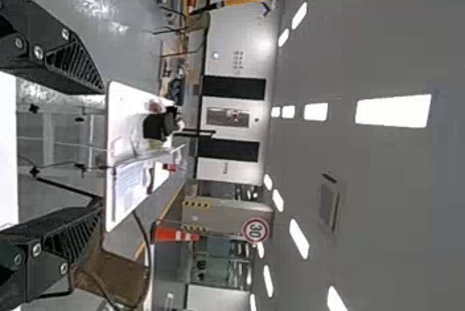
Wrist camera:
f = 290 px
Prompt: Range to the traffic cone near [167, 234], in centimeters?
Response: About 487.5 cm

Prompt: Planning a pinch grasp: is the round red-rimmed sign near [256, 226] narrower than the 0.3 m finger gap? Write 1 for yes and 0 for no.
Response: 0

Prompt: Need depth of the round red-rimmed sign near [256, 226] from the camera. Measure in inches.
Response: About 201.1 in

